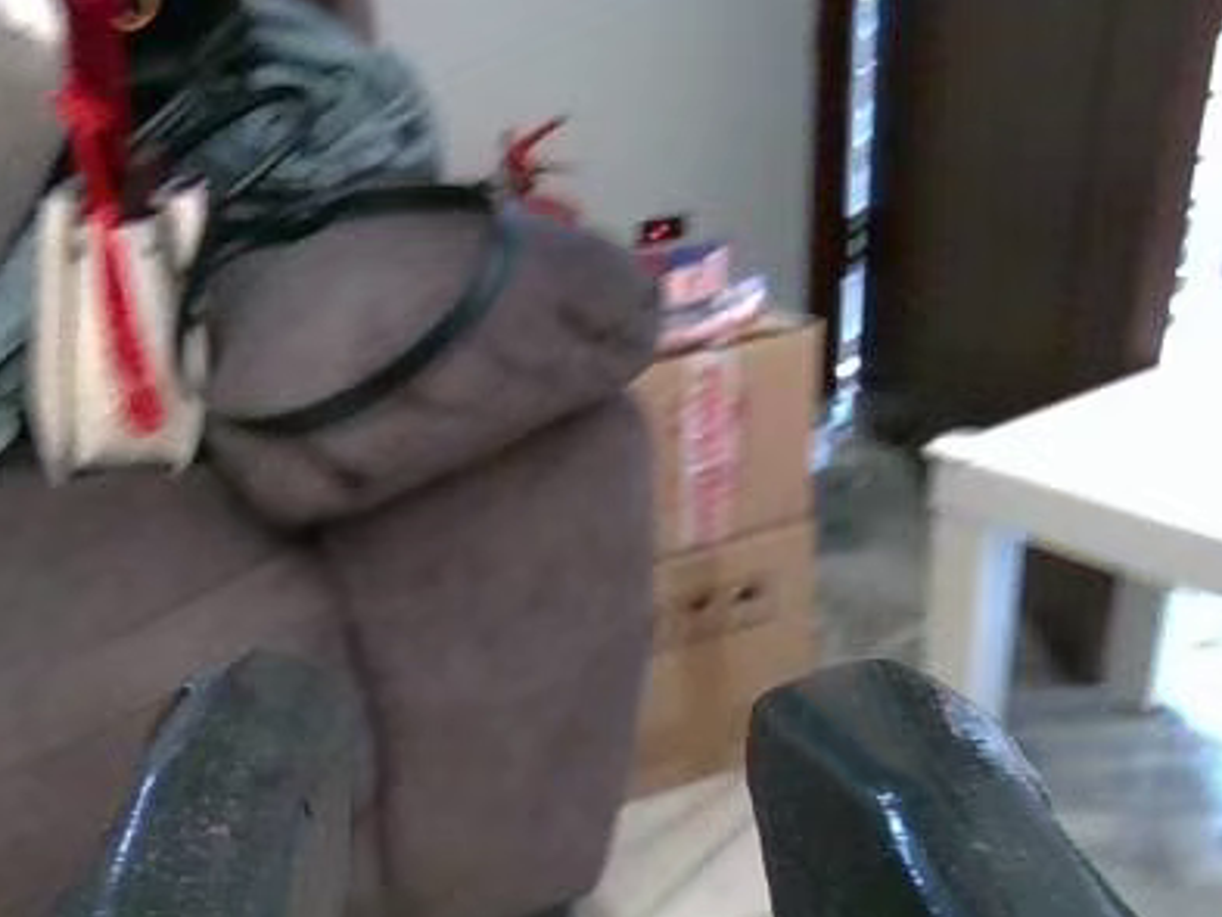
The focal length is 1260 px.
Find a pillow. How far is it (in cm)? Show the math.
Location: (374, 265)
Edges: (210, 418), (636, 262)
Span in the image = √((636 - 210)² + (418 - 262)²) = 454 px
True span ≈ 28.1 cm
Depth = focal length × true span / span in the image = 1260 × 28.1 / 454 = 78.0 cm
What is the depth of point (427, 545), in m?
0.801
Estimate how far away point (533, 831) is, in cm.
91.2
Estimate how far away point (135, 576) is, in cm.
76.6
